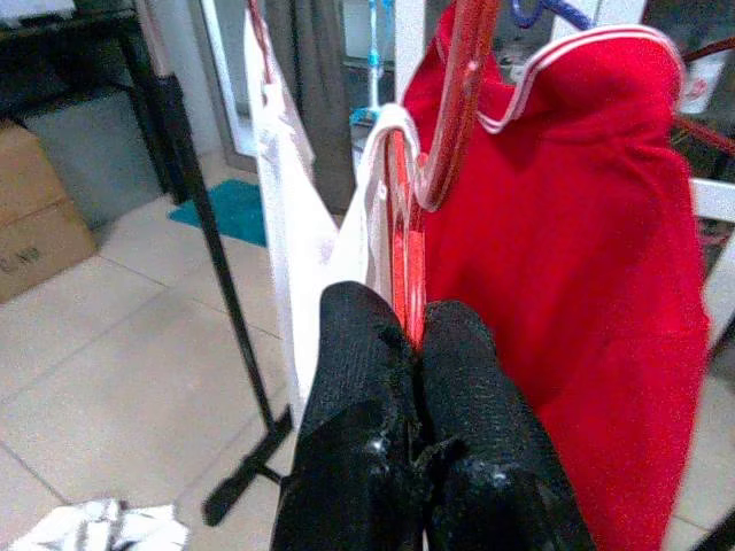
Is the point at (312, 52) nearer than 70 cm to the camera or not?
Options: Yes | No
No
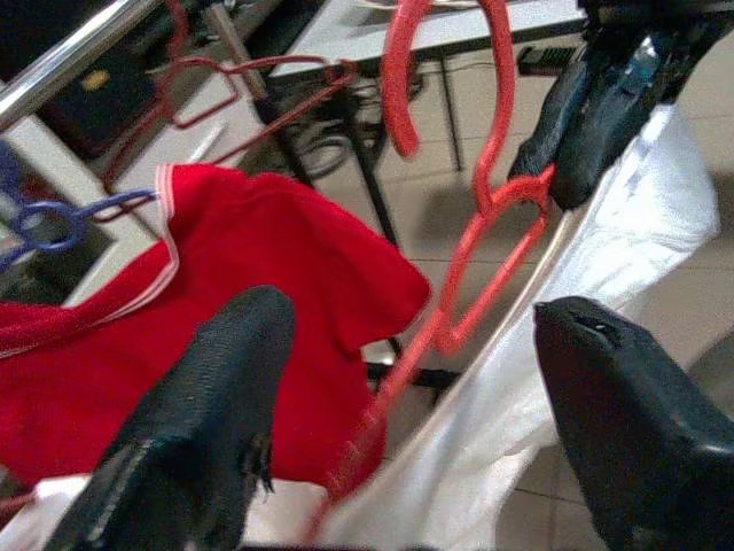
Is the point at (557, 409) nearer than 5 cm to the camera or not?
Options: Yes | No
No
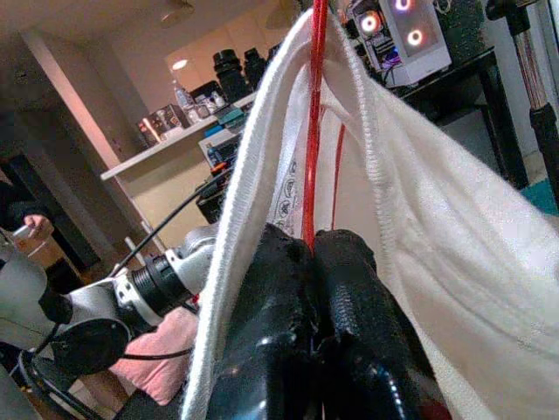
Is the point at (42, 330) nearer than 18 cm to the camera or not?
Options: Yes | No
No
